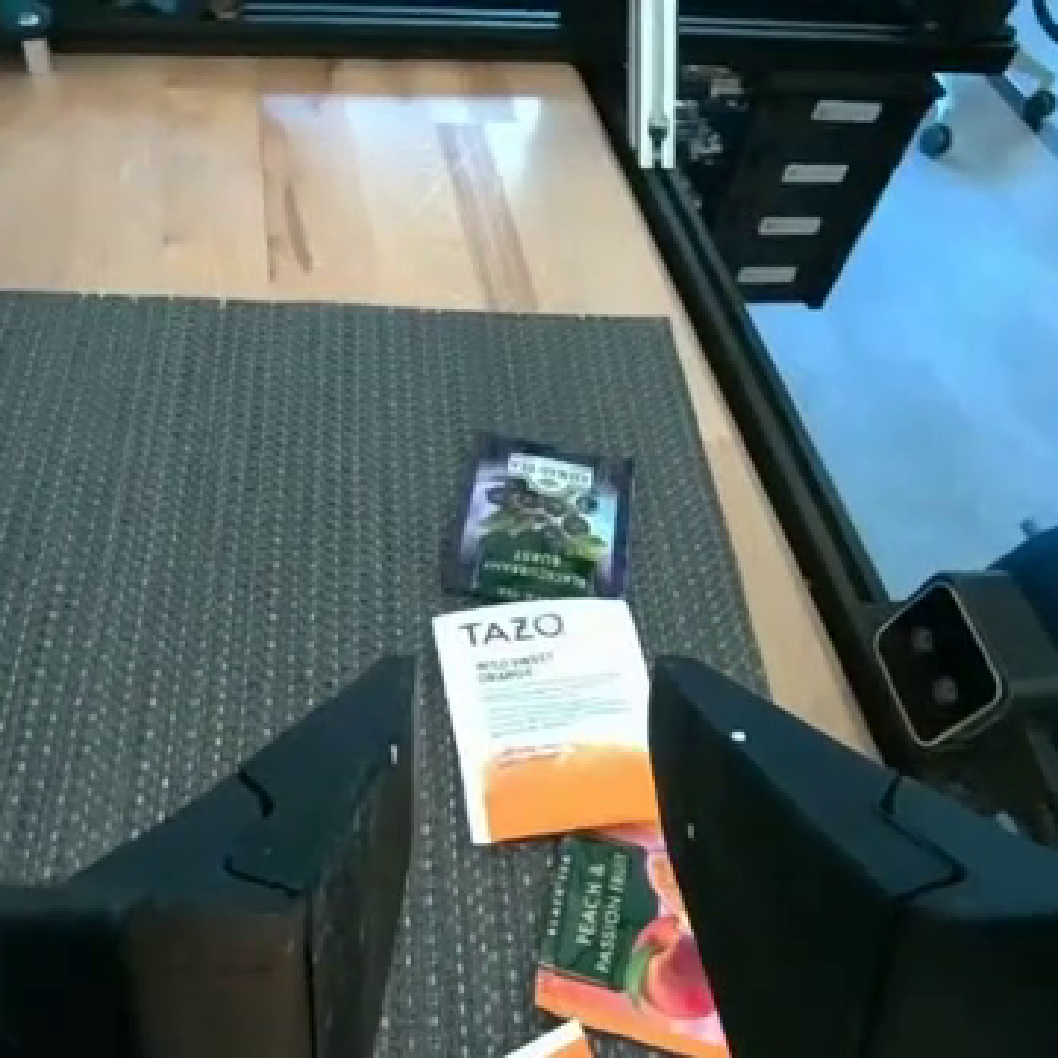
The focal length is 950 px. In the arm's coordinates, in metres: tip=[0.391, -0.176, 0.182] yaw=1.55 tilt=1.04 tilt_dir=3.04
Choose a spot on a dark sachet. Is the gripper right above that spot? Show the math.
Dark sachet: at (539, 545)
Spot straight below the gripper: (410, 1049)
Error right in the picture ≈ 0.043 m
Error up in the picture ≈ 0.167 m
Picture right, in the arm's axes = (cos(yaw), sin(yaw)) = (cos(1.55), sin(1.55)) = (0.021, 1.000)
Picture up, in the arm's axes = (-sin(yaw), cos(yaw)) = (-1.000, 0.021)
Move = error right × picture right + error up × picture up = 0.043 × (0.021, 1.000) + 0.167 × (-1.000, 0.021) = (-0.166, 0.047) m
Goal = tip + move = (0.391, -0.176) + (-0.166, 0.047) = (0.225, -0.129) m
Length of the move = √((-0.166)² + 0.047²) = 0.173 m
Lined up (within 0.02 m)? 0.173 ≥ 0.02, so no
